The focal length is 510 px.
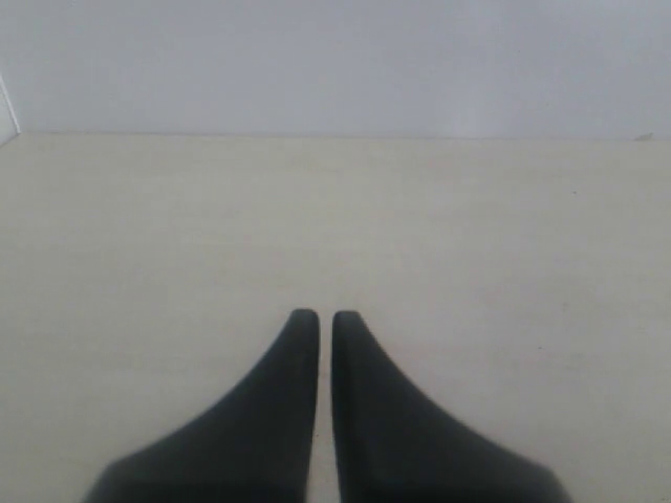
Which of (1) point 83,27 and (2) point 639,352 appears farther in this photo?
(1) point 83,27

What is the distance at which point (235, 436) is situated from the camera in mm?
64

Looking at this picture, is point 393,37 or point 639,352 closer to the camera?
point 639,352

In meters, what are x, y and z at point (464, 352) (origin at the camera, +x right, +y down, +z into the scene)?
(0.091, 0.086, 0.358)

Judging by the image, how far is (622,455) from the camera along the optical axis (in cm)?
29.4

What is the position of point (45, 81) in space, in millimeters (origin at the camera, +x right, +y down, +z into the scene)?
(-341, -174, 617)

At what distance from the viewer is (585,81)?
23.48 inches

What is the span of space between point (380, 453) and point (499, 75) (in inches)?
23.65

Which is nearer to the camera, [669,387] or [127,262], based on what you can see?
[669,387]

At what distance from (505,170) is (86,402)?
470mm

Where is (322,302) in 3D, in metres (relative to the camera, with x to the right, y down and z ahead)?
(-0.009, 0.058, 0.402)

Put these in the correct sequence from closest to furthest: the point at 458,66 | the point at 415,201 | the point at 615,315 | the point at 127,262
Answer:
the point at 615,315, the point at 127,262, the point at 415,201, the point at 458,66

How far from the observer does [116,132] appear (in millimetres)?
662

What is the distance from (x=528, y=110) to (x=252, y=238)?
1.225 ft

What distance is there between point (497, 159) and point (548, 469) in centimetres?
39.4

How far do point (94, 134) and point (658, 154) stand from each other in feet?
2.275

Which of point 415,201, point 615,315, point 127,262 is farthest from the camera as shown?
point 415,201

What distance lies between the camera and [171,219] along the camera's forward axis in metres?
0.502

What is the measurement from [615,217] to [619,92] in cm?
18.6

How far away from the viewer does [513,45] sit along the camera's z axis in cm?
57.3

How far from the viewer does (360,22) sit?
0.564m

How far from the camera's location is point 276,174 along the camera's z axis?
58.0 cm

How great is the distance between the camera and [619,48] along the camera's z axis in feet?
1.874
